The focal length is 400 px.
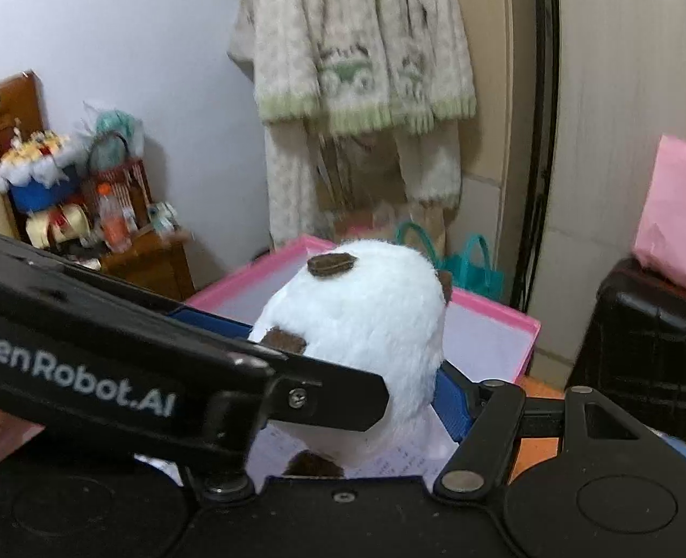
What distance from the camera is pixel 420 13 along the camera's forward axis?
2.630 feet

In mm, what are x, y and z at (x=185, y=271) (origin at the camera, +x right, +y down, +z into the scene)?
(-424, -20, 1023)

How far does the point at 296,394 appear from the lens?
9.9cm

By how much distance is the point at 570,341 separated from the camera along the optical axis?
3.188 feet

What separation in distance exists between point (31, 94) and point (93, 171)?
12.97 inches

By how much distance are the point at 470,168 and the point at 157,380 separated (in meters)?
1.18

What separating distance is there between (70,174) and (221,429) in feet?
3.72

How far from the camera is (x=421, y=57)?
853 millimetres

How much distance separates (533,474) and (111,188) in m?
1.07

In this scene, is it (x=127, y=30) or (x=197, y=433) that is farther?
(x=127, y=30)

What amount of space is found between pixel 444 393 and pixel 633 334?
73.7 cm

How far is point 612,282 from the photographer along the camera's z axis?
0.68 meters

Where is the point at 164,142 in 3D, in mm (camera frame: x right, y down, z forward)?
(-590, -451, 1181)

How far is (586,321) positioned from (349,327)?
1023 mm

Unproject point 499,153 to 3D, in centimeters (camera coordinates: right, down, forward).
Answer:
(43.7, -34.8, 102.2)

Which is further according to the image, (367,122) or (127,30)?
(127,30)

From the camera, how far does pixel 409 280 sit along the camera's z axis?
0.424 feet

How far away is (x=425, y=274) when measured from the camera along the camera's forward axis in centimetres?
13.5

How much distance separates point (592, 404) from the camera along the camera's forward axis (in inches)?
3.23

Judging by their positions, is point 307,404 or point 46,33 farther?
point 46,33

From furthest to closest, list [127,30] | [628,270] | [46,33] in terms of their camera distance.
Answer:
[127,30] > [46,33] > [628,270]

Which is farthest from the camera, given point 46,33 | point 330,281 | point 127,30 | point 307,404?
point 127,30

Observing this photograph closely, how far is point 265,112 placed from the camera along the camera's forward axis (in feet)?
2.43
